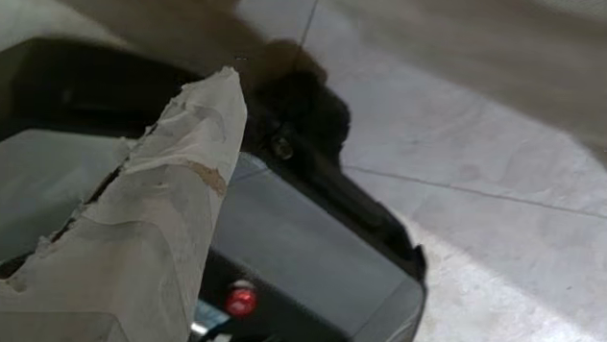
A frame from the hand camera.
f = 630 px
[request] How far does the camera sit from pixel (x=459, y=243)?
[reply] Roughly 89.4 centimetres.
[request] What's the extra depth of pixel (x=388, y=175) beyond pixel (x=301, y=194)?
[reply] Roughly 31.2 centimetres.
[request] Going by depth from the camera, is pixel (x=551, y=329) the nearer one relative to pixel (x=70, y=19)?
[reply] Nope.
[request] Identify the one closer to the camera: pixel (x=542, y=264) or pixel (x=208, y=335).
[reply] Pixel (x=208, y=335).
